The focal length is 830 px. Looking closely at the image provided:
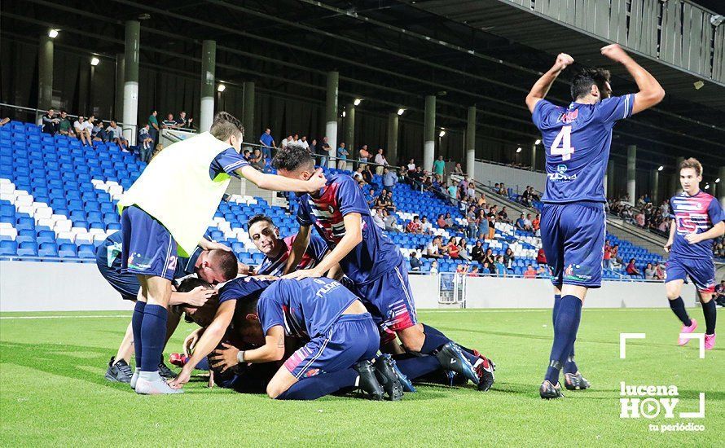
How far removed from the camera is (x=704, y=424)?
425cm

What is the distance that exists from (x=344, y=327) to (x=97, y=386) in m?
1.70

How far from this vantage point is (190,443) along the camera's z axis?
364 centimetres

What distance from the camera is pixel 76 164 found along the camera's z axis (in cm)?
1988

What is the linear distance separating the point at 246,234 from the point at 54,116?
6.25 m

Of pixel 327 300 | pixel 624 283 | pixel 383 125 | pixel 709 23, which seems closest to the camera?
pixel 327 300

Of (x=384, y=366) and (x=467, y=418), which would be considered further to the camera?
(x=384, y=366)

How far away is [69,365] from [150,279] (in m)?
1.95

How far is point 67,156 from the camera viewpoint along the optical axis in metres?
20.0

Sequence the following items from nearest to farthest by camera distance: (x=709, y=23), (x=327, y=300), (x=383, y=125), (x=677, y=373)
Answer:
(x=327, y=300), (x=677, y=373), (x=709, y=23), (x=383, y=125)

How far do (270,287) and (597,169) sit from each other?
90.6 inches

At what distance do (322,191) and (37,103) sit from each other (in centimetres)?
2851

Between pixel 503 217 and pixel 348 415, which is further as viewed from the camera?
pixel 503 217

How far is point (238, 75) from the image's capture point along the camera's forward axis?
36.6m

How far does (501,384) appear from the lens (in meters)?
6.09

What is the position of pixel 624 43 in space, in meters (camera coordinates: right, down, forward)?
(8.85, -6.10, 28.05)

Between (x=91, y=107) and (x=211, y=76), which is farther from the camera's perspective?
(x=91, y=107)

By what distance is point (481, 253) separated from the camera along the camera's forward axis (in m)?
24.3

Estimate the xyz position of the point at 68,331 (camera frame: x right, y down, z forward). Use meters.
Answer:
(-3.59, 1.31, 10.12)

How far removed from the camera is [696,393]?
18.6 ft

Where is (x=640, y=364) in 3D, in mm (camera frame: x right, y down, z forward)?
(2642, 1335, 7883)

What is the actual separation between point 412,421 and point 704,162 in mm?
57110

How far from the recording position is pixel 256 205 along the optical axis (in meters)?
22.7
